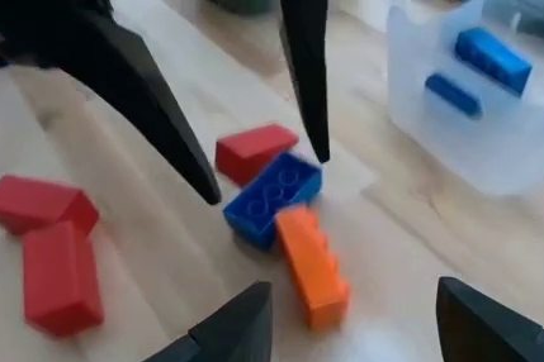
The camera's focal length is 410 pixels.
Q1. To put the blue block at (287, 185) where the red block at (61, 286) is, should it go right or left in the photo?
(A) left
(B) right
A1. (A)

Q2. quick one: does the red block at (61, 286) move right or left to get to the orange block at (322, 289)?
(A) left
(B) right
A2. (B)

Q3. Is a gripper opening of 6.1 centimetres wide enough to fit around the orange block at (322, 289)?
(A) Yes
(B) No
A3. (A)

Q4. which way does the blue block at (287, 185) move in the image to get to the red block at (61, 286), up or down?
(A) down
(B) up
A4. (A)

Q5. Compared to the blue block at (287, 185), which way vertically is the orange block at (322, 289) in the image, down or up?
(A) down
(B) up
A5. (A)

